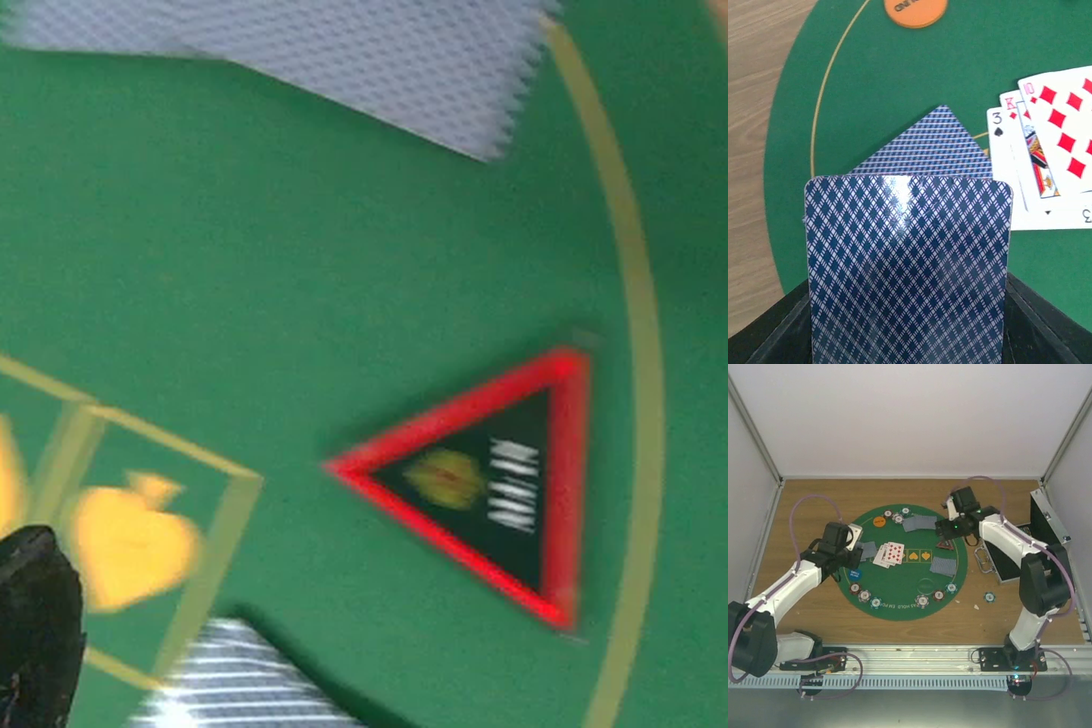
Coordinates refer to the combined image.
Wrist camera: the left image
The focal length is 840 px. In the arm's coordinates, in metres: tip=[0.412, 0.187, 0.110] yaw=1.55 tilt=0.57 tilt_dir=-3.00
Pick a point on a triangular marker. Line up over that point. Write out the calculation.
Triangular marker: at (493, 462)
Where the gripper would land: (450, 473)
Error right in the picture ≈ 0.009 m
Error up in the picture ≈ 0.002 m
Picture right, in the arm's axes = (cos(yaw), sin(yaw)) = (cos(1.55), sin(1.55)) = (0.021, 1.000)
Picture up, in the arm's axes = (-sin(yaw), cos(yaw)) = (-1.000, 0.021)
Move = error right * picture right + error up * picture up = 0.009 * (0.021, 1.000) + 0.002 * (-1.000, 0.021) = (-0.002, 0.009) m
New position = tip + move = (0.412, 0.187) + (-0.002, 0.009) = (0.410, 0.196) m
Distance to move = sqrt((-0.002)^2 + 0.009^2) = 0.009 m
Lined up before the move (within 0.02 m)? 0.009 < 0.02, so yes
